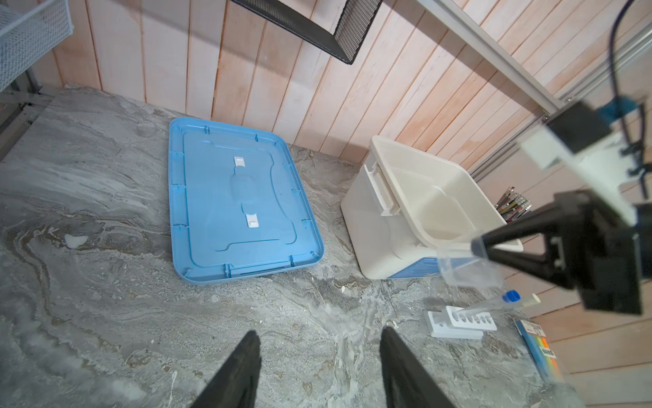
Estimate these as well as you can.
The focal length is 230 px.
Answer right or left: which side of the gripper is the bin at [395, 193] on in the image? right
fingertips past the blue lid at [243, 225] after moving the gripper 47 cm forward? Yes.
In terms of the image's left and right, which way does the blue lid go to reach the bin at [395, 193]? right
